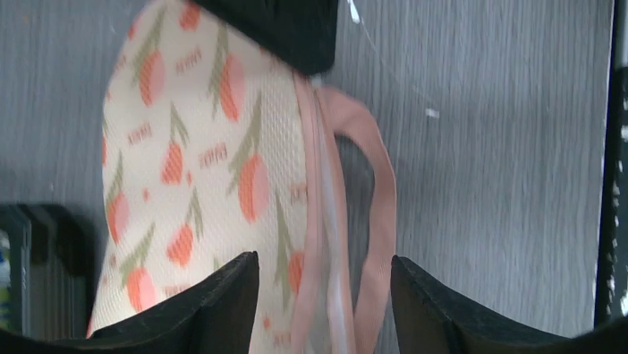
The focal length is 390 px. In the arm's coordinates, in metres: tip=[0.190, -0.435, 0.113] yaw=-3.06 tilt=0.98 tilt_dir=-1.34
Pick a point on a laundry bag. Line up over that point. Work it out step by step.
Laundry bag: at (210, 170)
Going straight down, the gripper lands at: (331, 262)
Gap right in the picture ≈ -0.063 m
Gap up in the picture ≈ 0.044 m
Picture right, in the arm's axes = (cos(yaw), sin(yaw)) = (cos(-3.06), sin(-3.06)) = (-0.997, -0.082)
Picture up, in the arm's axes = (-sin(yaw), cos(yaw)) = (0.082, -0.997)
Move = gap right × picture right + gap up × picture up = -0.063 × (-0.997, -0.082) + 0.044 × (0.082, -0.997) = (0.066, -0.039) m
Goal = tip + move = (0.190, -0.435) + (0.066, -0.039) = (0.256, -0.474) m
Length of the move = √(0.066² + (-0.039)²) = 0.077 m
Lined up before the move (within 0.02 m)? 0.077 ≥ 0.02, so no
